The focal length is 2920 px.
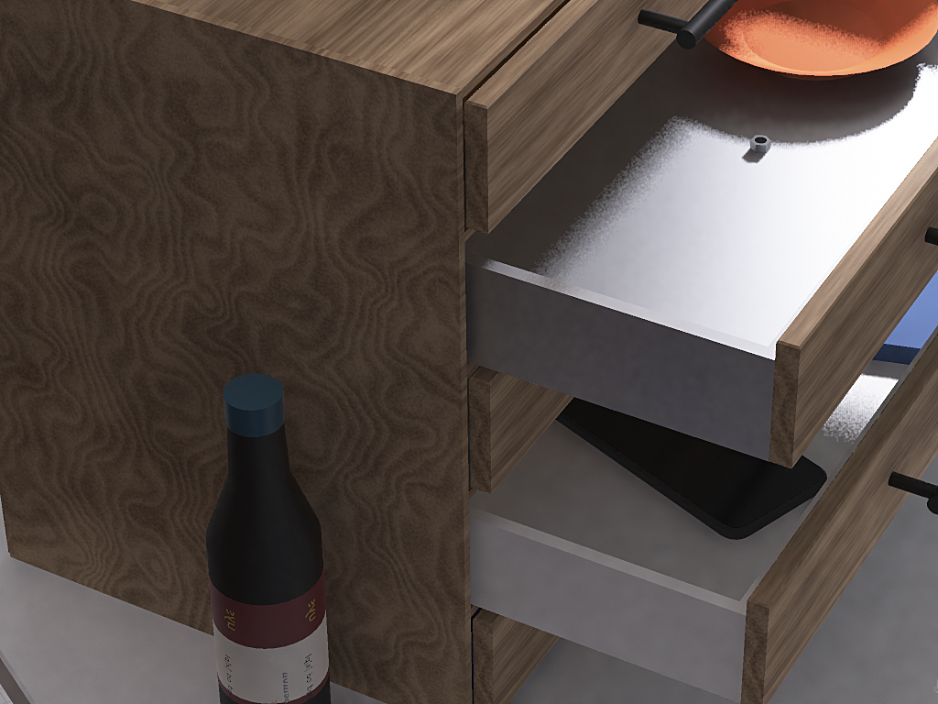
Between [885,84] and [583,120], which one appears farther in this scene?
[885,84]

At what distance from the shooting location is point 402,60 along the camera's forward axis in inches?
53.78

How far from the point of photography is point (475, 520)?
150.7 centimetres

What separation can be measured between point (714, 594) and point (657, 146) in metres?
0.270

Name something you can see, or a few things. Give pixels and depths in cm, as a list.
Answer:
- bottle [266,561]: 148.8 cm
- plate [824,35]: 167.5 cm

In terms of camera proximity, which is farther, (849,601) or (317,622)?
(849,601)

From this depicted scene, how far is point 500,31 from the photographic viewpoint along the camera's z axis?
4.545 feet

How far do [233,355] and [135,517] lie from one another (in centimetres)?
16.0

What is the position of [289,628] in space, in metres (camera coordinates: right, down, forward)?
(-0.093, 0.143, 1.517)

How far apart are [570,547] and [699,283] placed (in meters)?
0.150

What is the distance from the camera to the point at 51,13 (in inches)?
56.86

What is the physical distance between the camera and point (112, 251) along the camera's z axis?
151.8 cm

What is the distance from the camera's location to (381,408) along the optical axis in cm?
148.1

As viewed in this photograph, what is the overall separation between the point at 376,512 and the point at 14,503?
10.35 inches

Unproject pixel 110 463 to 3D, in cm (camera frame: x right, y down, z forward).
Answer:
(-19.8, 6.2, 161.5)

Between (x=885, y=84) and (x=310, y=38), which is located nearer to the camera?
(x=310, y=38)

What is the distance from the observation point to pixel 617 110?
5.322ft

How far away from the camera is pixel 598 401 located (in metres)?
1.417
